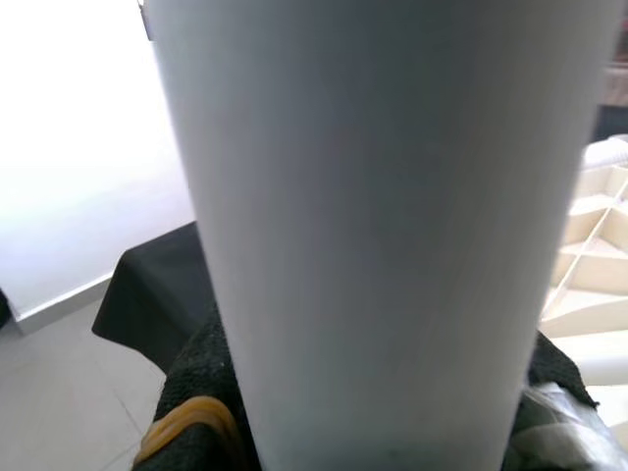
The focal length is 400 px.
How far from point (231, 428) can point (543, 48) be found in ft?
0.217

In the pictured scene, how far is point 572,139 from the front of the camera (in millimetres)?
47

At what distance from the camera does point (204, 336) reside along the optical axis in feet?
0.235

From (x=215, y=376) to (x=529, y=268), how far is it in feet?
0.165

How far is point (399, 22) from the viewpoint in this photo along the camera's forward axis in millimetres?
39

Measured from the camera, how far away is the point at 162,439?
60mm

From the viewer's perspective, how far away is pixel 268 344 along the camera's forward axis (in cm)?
6.0

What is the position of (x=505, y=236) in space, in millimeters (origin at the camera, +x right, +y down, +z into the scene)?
(23, 0, 48)

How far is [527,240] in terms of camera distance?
0.163ft

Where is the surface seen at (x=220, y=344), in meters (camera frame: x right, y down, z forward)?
(-0.016, 0.019, 0.069)

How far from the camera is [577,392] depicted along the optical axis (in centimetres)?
6.6

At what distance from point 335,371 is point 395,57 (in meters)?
0.042

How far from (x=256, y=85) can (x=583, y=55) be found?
0.036 metres

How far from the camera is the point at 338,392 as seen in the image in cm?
6.0

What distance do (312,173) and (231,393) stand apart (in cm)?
4.0

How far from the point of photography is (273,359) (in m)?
0.061

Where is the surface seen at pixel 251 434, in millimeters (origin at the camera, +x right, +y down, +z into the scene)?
(-10, 33, 65)
